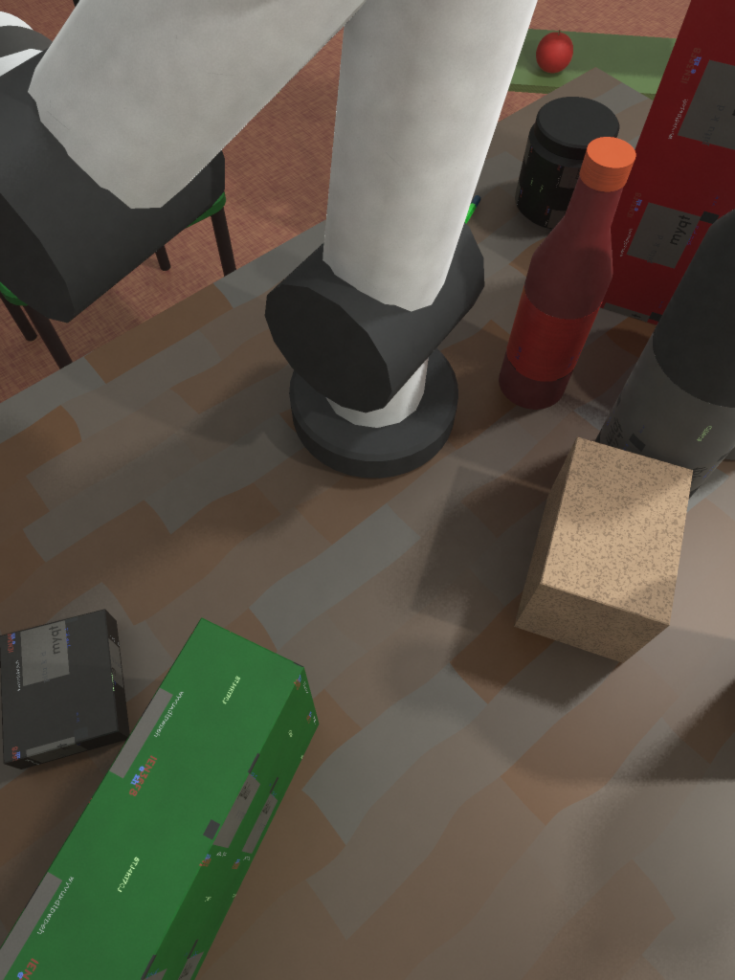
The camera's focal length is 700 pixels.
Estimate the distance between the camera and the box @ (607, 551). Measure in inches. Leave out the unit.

18.1

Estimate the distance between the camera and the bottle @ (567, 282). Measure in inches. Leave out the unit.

19.6

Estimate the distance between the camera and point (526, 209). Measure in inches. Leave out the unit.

28.6

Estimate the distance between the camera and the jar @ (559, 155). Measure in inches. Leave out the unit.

26.1

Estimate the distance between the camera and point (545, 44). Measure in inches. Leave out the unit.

54.7

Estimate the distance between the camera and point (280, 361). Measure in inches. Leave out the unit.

25.5

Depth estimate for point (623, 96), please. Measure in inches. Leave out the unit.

33.4

